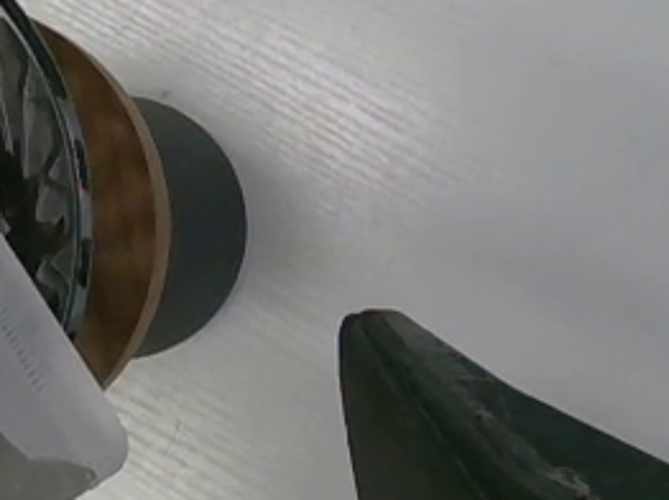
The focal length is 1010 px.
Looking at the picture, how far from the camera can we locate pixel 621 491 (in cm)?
8.3

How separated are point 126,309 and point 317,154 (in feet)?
0.485

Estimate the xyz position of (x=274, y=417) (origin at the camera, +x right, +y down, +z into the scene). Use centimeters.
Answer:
(-2.1, 5.6, 34.3)

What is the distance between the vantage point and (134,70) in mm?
344

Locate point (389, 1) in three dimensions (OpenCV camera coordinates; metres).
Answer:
(0.018, -0.083, 0.336)

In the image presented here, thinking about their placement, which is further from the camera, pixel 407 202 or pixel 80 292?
pixel 407 202

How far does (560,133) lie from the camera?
0.333 meters

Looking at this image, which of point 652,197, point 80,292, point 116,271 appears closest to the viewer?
point 80,292

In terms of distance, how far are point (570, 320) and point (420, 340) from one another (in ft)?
0.716

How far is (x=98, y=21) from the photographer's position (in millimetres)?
344

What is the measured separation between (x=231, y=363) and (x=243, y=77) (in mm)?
98

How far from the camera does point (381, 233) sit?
0.339 meters

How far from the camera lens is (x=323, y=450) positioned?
34.2 cm

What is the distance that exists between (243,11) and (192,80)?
29mm

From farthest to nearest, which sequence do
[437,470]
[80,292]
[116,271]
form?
[116,271], [80,292], [437,470]

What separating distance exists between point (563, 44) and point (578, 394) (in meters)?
0.111

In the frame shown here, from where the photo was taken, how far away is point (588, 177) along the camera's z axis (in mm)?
333

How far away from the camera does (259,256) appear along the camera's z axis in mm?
342

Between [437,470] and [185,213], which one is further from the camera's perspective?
[185,213]

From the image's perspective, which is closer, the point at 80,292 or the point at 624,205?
the point at 80,292

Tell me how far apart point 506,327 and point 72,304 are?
211 mm

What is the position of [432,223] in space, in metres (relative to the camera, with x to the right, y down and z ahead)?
(0.031, -0.009, 0.337)

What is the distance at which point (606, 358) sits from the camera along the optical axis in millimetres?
334
